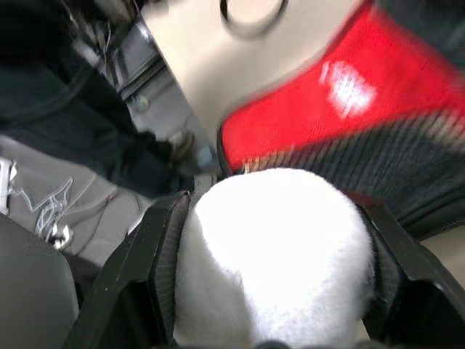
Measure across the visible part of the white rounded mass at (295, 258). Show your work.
True span ≈ 5.0 cm
Edges: (177, 258), (374, 258)
Span in the image = 374 − 177 = 197 px
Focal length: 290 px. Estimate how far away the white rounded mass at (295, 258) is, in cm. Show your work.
Depth = focal length × true span / span in the image = 290 × 5.0 / 197 = 7.4 cm
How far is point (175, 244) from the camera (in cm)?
7.7
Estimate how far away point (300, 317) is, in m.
0.062
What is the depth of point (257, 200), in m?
0.080
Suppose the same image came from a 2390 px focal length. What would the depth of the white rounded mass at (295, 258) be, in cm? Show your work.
Depth = focal length × true span / span in the image = 2390 × 5.0 / 197 = 60.7 cm
